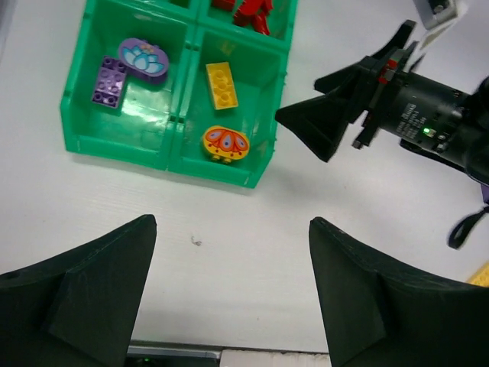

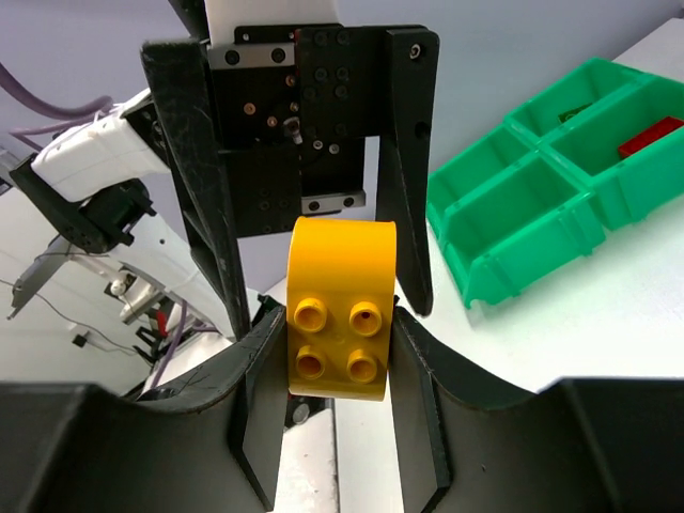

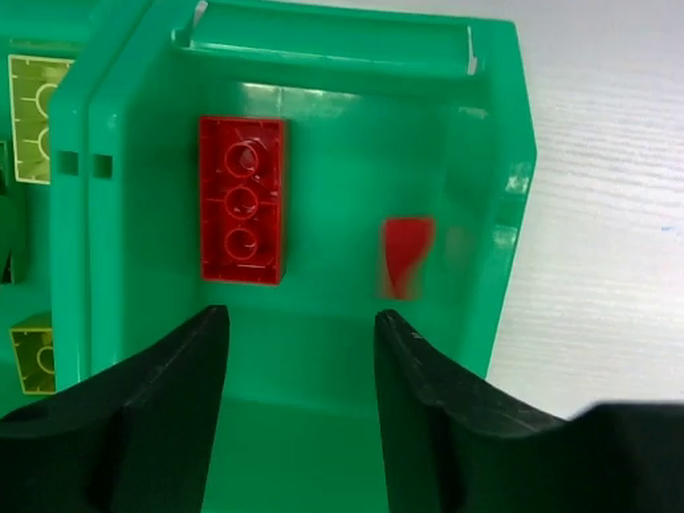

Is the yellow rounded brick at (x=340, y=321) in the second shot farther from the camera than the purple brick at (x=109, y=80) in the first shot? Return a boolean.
false
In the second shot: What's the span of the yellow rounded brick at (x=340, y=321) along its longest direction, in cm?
around 5.6 cm
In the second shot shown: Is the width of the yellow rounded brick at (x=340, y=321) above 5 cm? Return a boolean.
false
